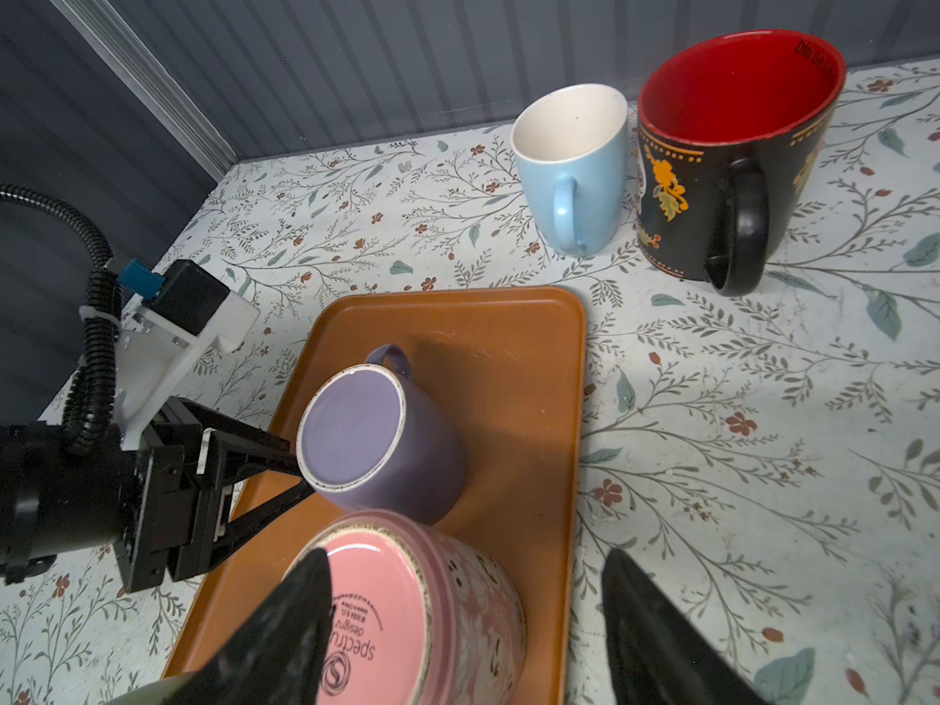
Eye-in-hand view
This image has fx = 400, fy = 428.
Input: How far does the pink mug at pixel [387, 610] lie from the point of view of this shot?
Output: About 148 mm
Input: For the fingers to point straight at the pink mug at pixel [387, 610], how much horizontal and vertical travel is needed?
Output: Left by 28 mm; down by 63 mm
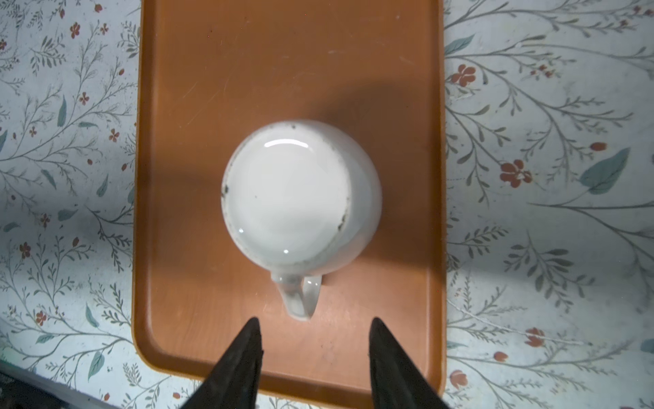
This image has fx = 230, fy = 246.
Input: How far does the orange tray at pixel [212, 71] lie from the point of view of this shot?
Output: About 216 mm
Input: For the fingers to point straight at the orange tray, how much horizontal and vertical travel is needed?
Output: Left by 94 mm; up by 92 mm
